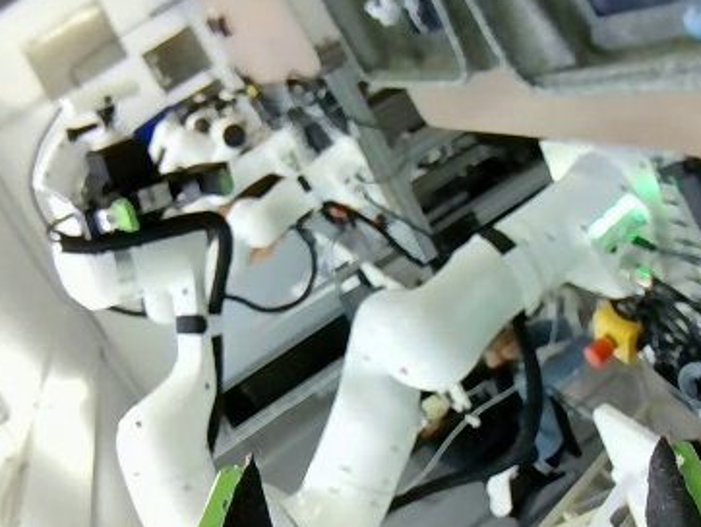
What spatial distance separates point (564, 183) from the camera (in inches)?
35.55

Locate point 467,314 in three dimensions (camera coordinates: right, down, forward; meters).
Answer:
(0.133, 0.058, 0.800)

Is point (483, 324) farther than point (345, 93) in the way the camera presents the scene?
No

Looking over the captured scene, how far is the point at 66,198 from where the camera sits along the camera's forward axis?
684 millimetres

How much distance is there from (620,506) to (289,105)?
1606mm

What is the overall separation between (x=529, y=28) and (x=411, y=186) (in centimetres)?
147.0

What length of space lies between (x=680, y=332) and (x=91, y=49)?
19.407ft

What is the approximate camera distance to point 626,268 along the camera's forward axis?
876 mm

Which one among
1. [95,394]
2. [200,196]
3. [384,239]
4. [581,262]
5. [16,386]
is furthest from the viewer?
[95,394]

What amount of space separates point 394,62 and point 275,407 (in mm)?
4942

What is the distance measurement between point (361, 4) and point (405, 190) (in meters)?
1.156

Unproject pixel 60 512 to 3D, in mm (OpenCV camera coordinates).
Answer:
(-1419, 1178, 3092)

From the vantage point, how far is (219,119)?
189.5cm

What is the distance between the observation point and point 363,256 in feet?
7.079

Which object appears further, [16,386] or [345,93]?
[16,386]

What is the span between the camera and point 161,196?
0.632 m

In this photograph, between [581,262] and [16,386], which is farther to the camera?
[16,386]

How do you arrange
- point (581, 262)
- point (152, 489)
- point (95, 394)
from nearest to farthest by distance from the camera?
point (152, 489)
point (581, 262)
point (95, 394)

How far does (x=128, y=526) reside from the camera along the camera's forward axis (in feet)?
12.237

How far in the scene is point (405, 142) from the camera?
1.970m

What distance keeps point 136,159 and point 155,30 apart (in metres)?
5.783

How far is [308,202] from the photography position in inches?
78.72

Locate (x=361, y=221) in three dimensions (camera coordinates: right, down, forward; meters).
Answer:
(0.031, -0.125, 2.129)
